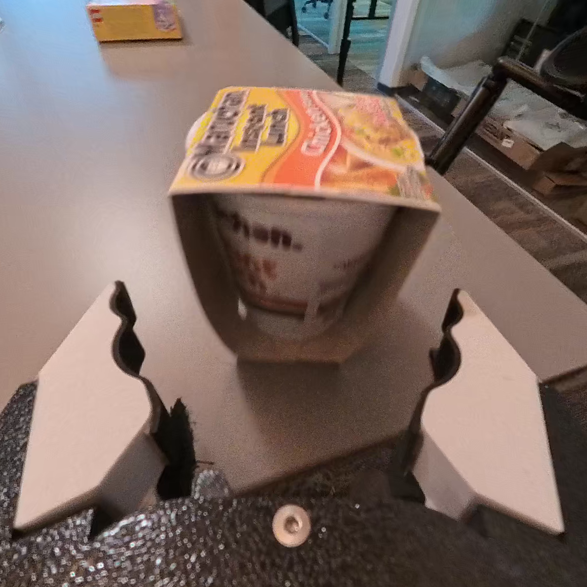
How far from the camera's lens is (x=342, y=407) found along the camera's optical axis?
0.547 ft

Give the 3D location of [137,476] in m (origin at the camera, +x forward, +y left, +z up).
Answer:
(0.061, 0.032, -0.037)

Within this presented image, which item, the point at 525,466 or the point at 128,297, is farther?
the point at 128,297

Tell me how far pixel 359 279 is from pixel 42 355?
18.3 centimetres

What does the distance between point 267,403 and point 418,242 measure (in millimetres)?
110

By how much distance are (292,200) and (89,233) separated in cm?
21.2

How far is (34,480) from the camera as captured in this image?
0.185 feet

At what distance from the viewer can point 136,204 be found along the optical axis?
0.885ft

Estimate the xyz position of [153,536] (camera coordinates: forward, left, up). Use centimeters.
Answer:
(4.6, 2.2, -3.7)

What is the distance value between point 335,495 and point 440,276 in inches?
6.52

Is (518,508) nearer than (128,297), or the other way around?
(518,508)

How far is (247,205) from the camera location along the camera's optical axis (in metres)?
0.109

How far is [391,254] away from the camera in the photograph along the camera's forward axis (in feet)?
0.432

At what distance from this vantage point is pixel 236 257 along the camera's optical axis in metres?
0.137

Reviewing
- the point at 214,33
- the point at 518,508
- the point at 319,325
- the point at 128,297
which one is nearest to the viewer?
the point at 518,508

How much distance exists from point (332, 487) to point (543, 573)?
11.9cm

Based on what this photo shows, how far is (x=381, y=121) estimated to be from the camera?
13.7 centimetres

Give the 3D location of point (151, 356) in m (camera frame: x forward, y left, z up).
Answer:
(0.179, 0.083, -0.037)

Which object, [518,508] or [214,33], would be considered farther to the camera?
[214,33]

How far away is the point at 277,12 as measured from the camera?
1.450 meters

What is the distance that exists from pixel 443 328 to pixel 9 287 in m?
0.261

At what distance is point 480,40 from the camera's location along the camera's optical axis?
99.25 inches

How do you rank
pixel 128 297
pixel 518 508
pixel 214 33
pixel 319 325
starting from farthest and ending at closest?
pixel 214 33
pixel 319 325
pixel 128 297
pixel 518 508
